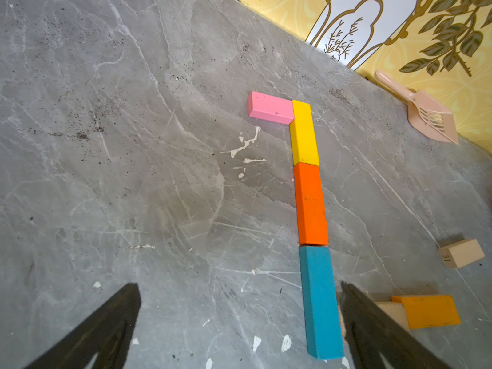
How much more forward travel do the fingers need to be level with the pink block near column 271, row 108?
21.5 centimeters
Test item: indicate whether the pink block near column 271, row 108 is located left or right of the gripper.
Right
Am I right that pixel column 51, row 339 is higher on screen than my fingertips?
No
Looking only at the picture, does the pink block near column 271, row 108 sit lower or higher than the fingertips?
Higher
